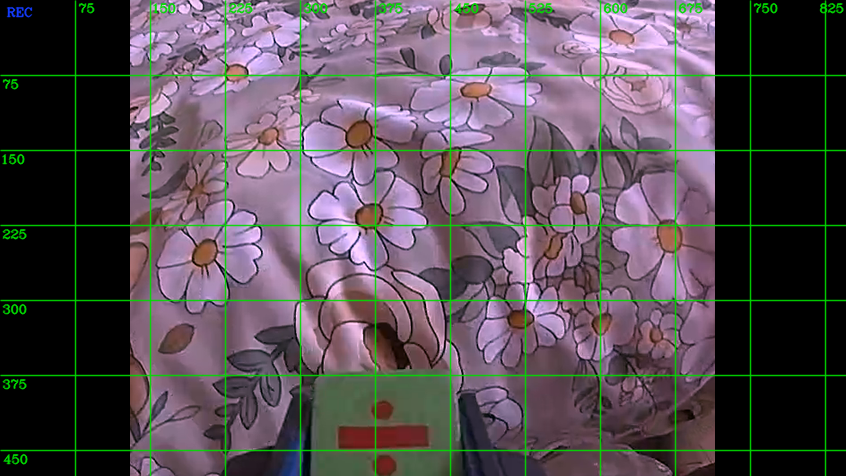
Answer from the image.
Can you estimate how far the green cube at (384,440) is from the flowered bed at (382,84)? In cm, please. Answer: 31.7
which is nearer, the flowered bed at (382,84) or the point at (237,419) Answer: point at (237,419)
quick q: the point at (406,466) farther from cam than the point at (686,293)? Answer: no
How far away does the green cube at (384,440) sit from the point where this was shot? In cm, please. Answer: 10.2
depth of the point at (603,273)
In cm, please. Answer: 29.4
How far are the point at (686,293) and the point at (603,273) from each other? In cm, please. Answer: 5.7
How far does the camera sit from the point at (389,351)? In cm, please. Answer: 28.4
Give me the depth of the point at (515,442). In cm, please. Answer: 31.4
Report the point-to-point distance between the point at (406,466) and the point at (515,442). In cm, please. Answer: 23.7
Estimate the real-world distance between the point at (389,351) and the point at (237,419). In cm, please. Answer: 8.8
